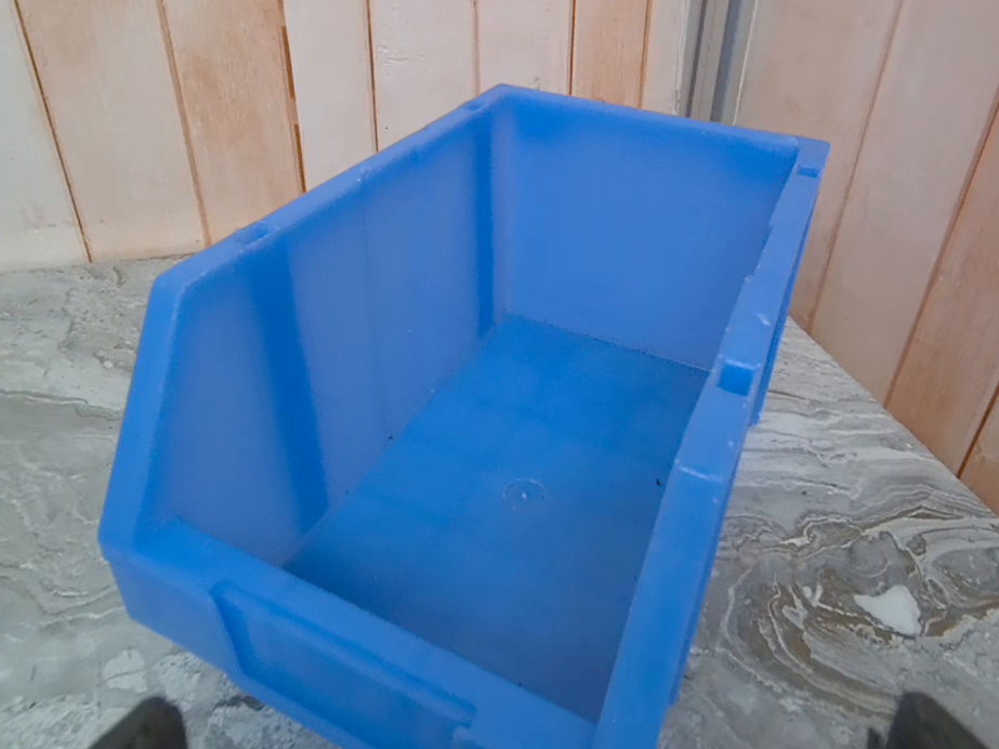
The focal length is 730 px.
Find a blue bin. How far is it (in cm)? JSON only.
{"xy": [454, 372], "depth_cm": 34.7}
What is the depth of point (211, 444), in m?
0.209
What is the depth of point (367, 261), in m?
0.260
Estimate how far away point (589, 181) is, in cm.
33.1
